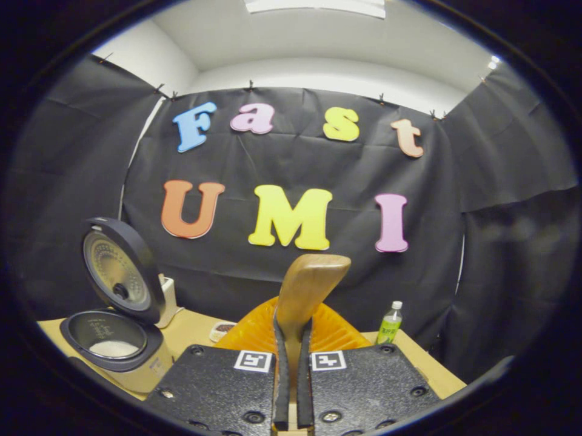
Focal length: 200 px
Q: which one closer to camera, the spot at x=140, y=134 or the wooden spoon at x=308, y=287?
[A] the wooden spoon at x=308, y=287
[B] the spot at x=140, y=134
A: A
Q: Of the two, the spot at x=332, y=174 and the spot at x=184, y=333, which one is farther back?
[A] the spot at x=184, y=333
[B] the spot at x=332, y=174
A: B
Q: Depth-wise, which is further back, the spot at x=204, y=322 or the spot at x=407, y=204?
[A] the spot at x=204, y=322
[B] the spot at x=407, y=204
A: B
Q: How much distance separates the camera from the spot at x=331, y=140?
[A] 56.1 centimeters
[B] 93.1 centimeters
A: B
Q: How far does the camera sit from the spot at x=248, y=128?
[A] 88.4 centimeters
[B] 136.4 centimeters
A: A
